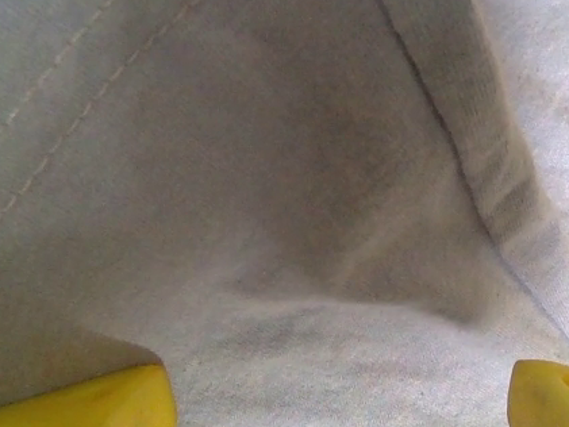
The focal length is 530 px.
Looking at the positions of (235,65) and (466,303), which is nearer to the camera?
(235,65)

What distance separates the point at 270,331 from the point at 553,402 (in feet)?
0.168

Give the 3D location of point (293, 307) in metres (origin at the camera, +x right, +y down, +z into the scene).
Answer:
(0.002, 0.018, 0.105)

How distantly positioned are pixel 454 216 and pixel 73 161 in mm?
81

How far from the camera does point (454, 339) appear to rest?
0.124 metres

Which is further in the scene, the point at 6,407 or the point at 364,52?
the point at 364,52

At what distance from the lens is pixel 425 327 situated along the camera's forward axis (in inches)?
4.70

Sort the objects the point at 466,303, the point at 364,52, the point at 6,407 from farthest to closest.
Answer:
the point at 466,303 → the point at 364,52 → the point at 6,407

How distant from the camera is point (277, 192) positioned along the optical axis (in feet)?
0.325

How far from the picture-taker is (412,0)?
10.1cm

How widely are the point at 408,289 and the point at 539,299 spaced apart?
4.6 centimetres

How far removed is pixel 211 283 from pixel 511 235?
3.01 inches

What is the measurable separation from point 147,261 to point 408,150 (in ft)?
0.186

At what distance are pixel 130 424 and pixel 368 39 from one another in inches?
3.11

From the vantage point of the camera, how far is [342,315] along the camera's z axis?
110 mm

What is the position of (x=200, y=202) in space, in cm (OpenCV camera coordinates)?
(-1.4, -0.2, 9.2)

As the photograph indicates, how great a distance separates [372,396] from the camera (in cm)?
11.6

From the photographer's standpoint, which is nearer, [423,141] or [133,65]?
[133,65]

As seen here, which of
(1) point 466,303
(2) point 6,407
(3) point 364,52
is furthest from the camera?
(1) point 466,303

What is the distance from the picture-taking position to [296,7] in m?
0.094

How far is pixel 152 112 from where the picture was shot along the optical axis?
86 millimetres

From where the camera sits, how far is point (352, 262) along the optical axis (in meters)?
0.108

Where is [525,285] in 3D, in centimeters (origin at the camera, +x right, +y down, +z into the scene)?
(6.2, 1.9, 13.3)
